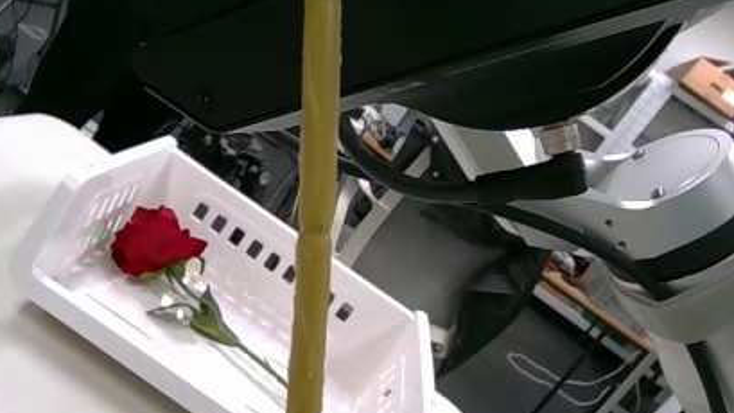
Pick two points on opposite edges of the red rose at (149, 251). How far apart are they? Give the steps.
Actual span ≈ 7.3 cm
Endpoints: (129, 273), (179, 221)
Span in the image = √((179 − 129)² + (273 − 221)²) = 72 px
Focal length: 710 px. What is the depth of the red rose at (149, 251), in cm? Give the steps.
Distance = focal length × actual span / span in the image = 710 × 7.3 / 72 = 72.0 cm
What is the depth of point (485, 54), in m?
0.10
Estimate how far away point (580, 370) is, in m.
4.22
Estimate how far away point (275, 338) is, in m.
0.79
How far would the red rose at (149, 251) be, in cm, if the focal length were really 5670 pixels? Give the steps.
Distance = focal length × actual span / span in the image = 5670 × 7.3 / 72 = 574.9 cm
